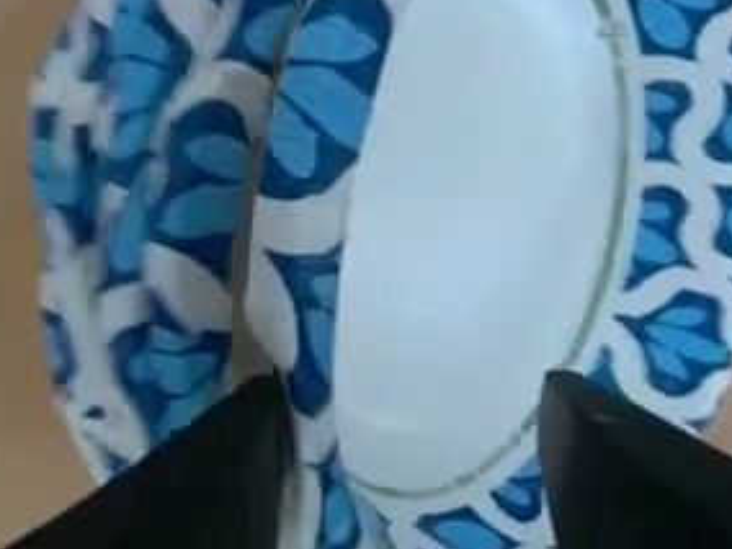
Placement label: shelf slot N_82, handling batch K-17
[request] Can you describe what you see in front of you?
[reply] I see dishware-like items with a blue and white leaf pattern, around a smooth white oval area edged by a thin greenish line. Two dark gripper fingers reach in from the bottom, and a plain tan background shows at the edges. The view is close up and a little blurry.
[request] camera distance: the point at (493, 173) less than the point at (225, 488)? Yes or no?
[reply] no
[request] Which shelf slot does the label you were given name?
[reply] Slot N_82
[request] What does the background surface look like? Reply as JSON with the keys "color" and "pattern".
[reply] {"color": "tan", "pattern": "plain"}
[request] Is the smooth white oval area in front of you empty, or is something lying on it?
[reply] It looks empty
